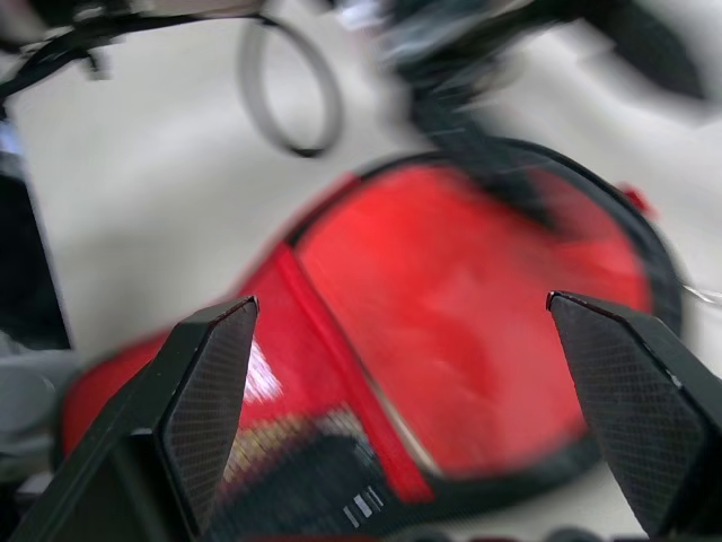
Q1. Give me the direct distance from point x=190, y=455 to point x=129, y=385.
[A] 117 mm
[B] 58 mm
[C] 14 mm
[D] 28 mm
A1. C

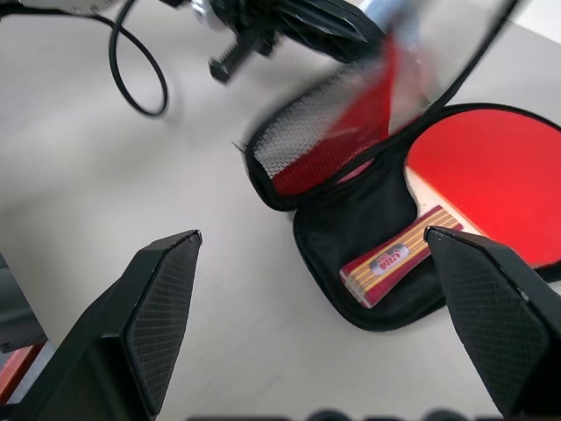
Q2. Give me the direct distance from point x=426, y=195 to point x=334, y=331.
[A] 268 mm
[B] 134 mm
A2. B

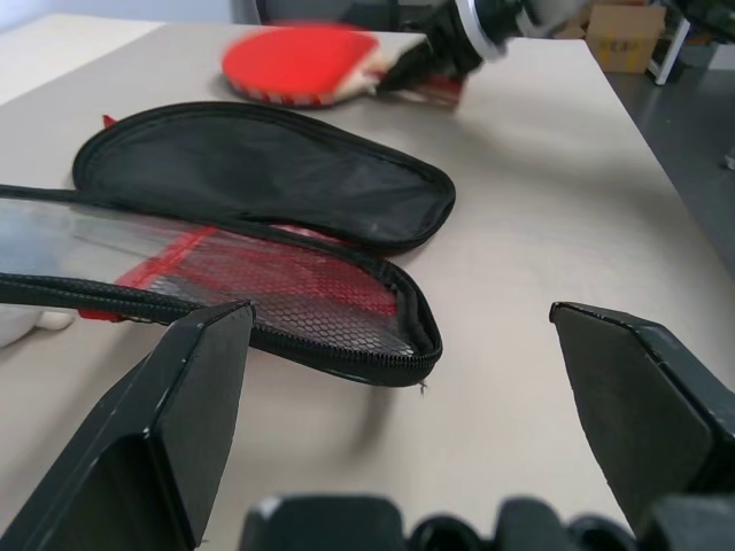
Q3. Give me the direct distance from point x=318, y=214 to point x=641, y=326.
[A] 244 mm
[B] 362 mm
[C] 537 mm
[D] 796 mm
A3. A

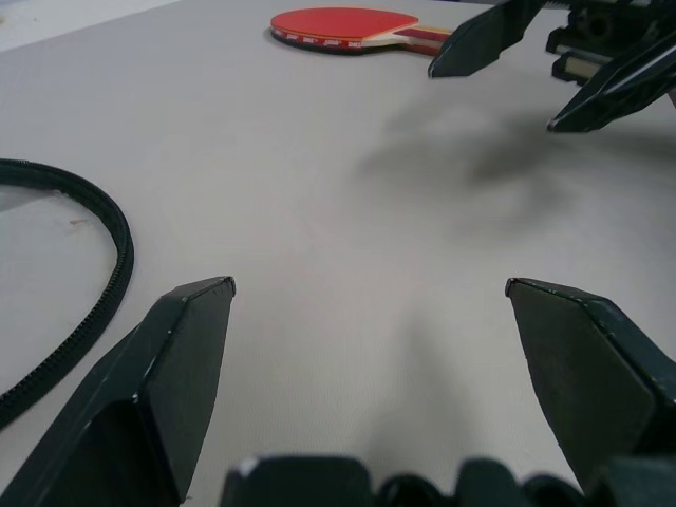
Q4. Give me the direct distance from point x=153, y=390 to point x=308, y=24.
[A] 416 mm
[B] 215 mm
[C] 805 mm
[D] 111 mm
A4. A

